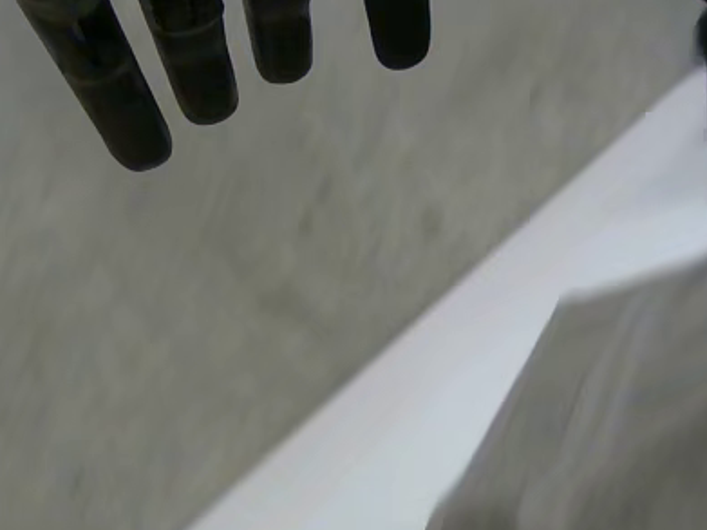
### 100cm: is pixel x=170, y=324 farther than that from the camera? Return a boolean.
false

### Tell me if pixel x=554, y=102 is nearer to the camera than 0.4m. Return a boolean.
false

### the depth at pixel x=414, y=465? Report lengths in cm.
46.1cm

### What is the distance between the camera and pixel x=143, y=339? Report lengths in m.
0.654m

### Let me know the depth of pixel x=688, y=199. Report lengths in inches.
21.6in

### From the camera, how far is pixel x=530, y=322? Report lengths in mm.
543mm

